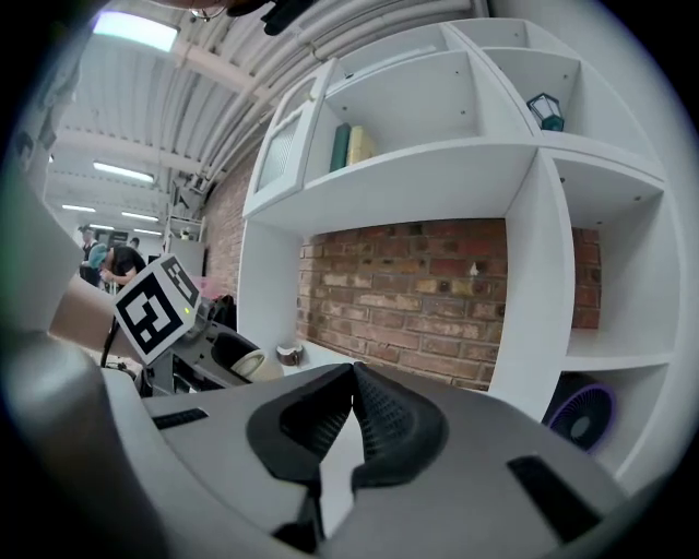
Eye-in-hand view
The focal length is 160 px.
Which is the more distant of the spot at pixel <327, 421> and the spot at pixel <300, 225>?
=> the spot at pixel <300, 225>
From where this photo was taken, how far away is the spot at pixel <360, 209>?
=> approximately 16.2 inches
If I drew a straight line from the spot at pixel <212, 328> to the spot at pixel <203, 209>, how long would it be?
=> approximately 175.3 inches
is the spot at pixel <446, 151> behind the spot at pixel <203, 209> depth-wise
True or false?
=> false
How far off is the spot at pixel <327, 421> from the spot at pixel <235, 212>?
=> approximately 78.7 inches
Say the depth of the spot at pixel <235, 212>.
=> approximately 57.8 inches
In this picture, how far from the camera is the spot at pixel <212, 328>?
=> approximately 7.1 inches
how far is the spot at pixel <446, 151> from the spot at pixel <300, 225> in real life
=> approximately 19.8 inches
